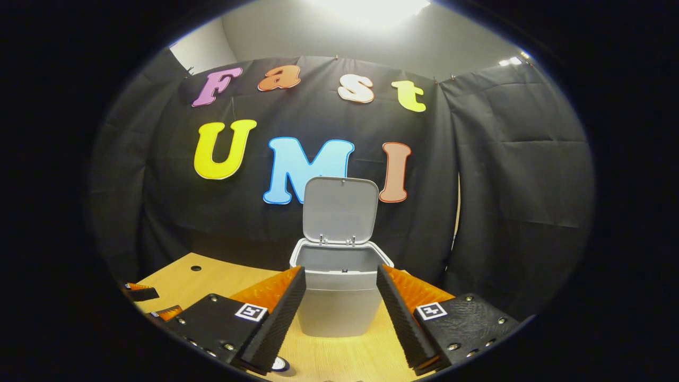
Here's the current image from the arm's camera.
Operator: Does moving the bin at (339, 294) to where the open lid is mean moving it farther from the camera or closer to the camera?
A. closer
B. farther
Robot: B
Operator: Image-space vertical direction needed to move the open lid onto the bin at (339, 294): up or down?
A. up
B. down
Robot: B
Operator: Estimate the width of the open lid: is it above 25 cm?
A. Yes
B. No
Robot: B
